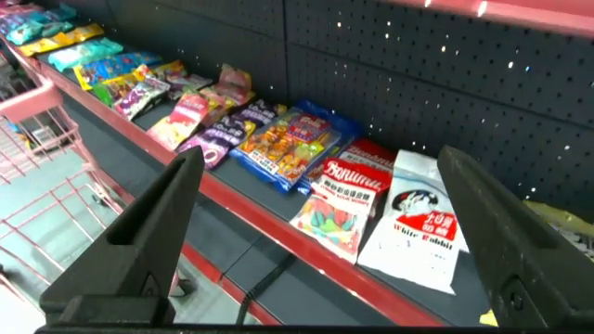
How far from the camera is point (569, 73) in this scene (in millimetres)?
421

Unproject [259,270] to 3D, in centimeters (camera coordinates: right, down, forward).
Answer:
(-11.3, 29.5, 89.5)

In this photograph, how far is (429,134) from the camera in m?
0.601

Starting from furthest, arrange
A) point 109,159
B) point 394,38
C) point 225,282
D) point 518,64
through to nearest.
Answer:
1. point 109,159
2. point 225,282
3. point 394,38
4. point 518,64

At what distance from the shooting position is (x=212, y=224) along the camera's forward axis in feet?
3.291

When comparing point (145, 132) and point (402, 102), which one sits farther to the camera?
point (145, 132)

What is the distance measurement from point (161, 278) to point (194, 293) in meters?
0.988

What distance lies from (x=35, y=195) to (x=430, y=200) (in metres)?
1.446

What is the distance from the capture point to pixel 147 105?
79.2 centimetres

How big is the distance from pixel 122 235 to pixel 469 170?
0.377 ft

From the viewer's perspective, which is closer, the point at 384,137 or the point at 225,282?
the point at 384,137

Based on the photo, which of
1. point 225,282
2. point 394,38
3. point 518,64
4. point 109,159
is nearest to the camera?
point 518,64

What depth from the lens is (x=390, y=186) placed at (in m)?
0.525

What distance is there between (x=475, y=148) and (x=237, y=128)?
493 millimetres

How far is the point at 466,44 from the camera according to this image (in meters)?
0.473

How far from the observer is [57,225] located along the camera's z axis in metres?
1.098

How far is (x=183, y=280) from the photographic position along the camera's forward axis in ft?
3.213

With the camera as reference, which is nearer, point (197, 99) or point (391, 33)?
point (391, 33)

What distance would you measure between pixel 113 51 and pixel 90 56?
7.7cm

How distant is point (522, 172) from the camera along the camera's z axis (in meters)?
0.536

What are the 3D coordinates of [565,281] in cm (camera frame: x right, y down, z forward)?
(6.1, 2.5, 7.0)

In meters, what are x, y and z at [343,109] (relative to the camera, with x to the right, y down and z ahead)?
(0.104, -0.135, 0.692)

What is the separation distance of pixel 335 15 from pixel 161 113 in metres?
0.499
